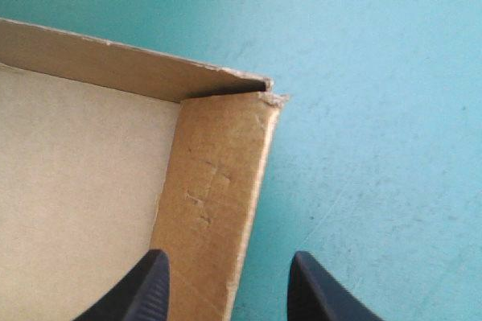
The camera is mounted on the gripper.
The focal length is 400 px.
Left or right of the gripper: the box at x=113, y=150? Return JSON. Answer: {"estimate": "left"}
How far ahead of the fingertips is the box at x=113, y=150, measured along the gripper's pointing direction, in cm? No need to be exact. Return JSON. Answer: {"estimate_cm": 15}
